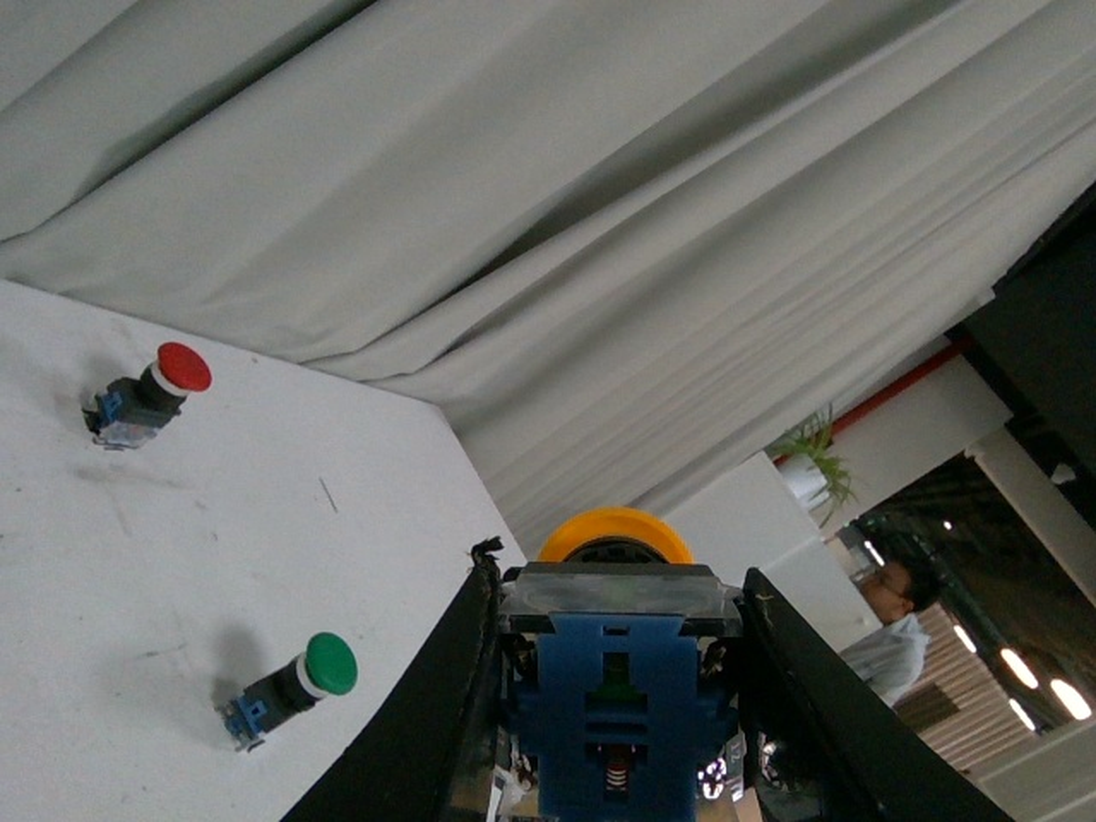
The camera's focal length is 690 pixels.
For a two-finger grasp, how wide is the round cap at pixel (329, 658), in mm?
approximately 37 mm

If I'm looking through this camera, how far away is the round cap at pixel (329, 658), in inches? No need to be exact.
approximately 16 in

